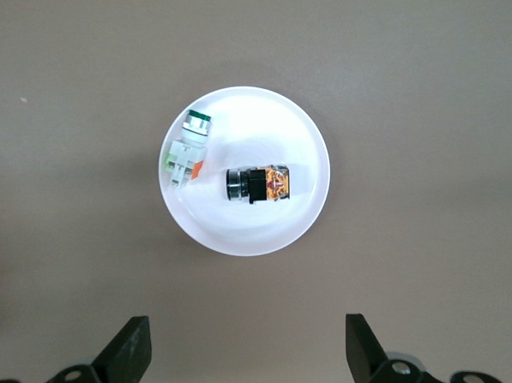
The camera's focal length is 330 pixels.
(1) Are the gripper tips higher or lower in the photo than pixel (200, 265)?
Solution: Lower
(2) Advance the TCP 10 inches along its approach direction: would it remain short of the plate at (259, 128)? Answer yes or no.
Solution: No
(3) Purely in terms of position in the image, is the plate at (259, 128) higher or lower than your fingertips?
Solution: Higher
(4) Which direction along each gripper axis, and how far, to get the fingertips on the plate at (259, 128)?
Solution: Right by 0.1 inches, then up by 4.5 inches, then forward by 8.4 inches
